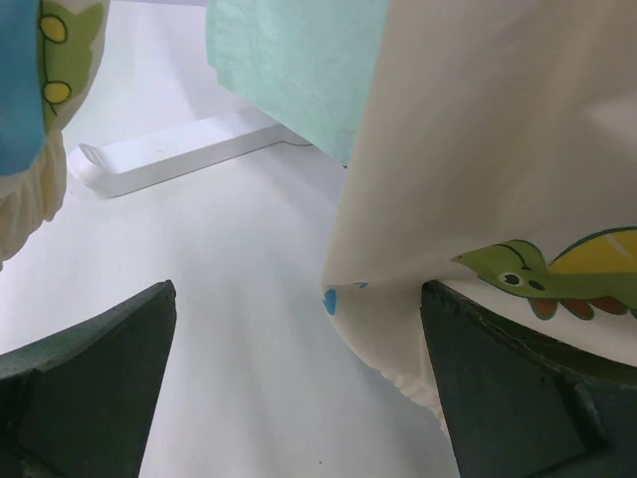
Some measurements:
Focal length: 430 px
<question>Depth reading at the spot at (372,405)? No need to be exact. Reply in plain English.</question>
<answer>The distance between the lens and the spot at (372,405) is 234 mm.</answer>
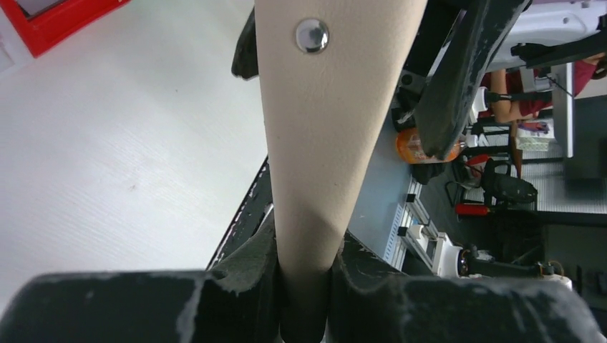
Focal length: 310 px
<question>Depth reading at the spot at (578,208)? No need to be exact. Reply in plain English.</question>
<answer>The distance between the lens and the spot at (578,208) is 3540 mm.</answer>
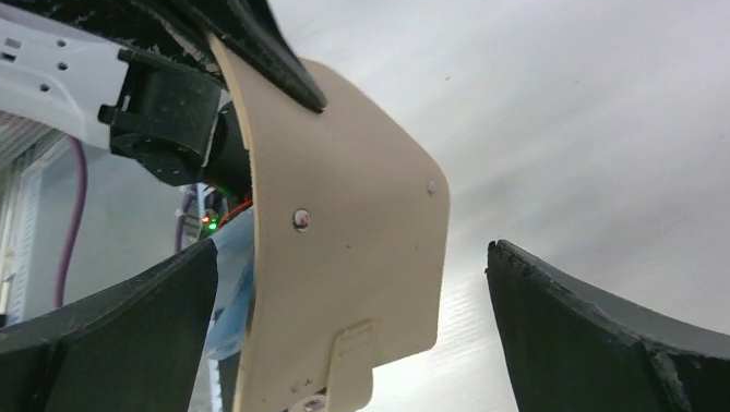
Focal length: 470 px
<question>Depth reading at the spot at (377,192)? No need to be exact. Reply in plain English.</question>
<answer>The distance between the lens and the spot at (377,192) is 165 mm.</answer>
